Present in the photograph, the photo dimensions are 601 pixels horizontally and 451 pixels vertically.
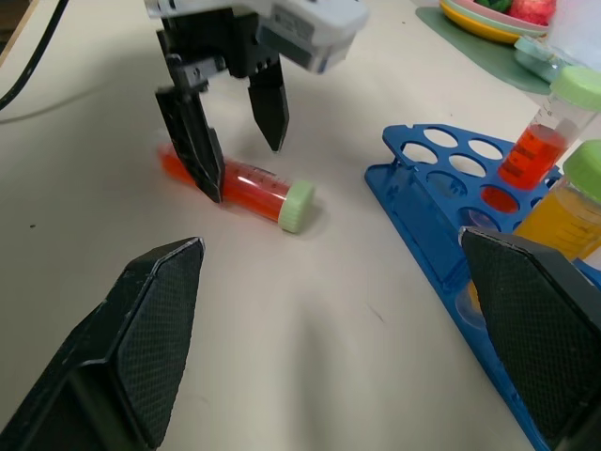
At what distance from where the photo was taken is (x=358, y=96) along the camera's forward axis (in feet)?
1.268

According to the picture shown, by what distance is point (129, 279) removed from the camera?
69mm

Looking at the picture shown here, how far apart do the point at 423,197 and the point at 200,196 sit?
0.487ft

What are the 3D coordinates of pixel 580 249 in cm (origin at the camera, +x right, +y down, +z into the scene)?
(12.6, 1.2, 16.3)

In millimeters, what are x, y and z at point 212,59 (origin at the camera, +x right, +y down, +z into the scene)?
(-44, -86, 194)

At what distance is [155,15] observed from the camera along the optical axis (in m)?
0.172

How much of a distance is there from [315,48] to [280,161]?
0.132 metres

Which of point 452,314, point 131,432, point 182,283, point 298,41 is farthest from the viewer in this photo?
point 452,314

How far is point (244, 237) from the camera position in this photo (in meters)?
0.231

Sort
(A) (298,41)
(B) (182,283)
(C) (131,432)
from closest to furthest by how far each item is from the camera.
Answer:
(C) (131,432), (B) (182,283), (A) (298,41)

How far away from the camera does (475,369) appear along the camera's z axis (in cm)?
20.0

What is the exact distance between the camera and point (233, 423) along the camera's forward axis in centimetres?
15.9

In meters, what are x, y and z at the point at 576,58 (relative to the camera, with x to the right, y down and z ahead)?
(0.452, -0.266, 0.596)

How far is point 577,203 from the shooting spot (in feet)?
0.510

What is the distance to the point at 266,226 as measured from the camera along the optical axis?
240 millimetres

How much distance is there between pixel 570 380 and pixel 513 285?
2.1cm

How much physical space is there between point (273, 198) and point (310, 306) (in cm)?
6.9

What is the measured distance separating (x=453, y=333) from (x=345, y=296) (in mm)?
66

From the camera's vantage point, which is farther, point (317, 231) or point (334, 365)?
point (317, 231)

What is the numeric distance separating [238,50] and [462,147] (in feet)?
0.586

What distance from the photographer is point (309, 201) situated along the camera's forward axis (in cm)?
23.9

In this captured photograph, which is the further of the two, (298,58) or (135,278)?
(298,58)

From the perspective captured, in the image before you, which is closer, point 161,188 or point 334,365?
point 334,365
